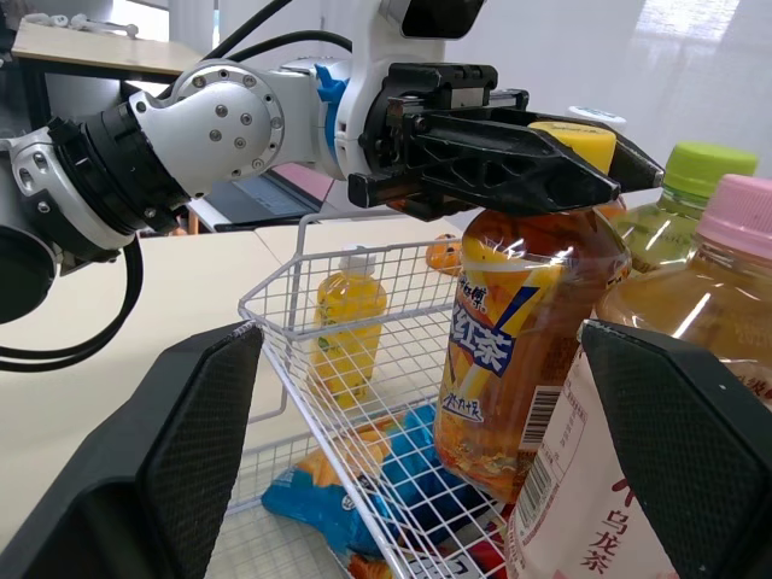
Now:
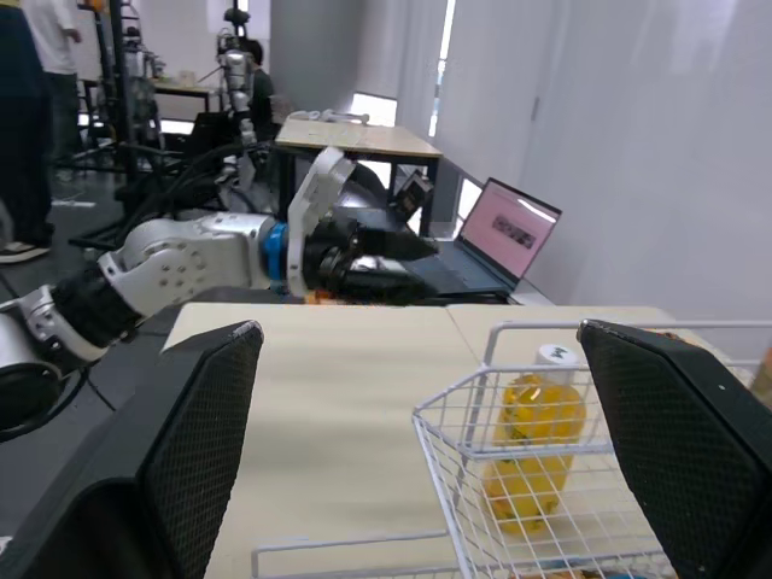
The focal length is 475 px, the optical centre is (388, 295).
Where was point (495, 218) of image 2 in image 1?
hidden
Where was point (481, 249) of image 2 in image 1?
[283, 174]
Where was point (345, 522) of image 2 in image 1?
hidden
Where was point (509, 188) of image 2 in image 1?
hidden
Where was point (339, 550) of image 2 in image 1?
hidden
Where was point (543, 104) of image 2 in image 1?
[329, 25]
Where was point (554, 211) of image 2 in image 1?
hidden
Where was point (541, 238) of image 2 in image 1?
hidden
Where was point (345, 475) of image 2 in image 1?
hidden
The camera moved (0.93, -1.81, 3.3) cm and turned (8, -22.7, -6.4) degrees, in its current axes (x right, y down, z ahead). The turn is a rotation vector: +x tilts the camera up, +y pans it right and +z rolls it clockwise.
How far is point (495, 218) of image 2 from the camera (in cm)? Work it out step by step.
In image 1: hidden, so can't triangulate
Depth by eye ≈ 120.3 cm
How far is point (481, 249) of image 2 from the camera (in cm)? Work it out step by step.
In image 1: (283, 174)
Lens distortion: small
Corrected for the turn = (283, 174) rotated by (-8, 22.7, 6.4) degrees = (484, 243)
Shift in y = 243 - 249 = -6 px, too small to triangulate
Depth by eye ≈ 119.1 cm
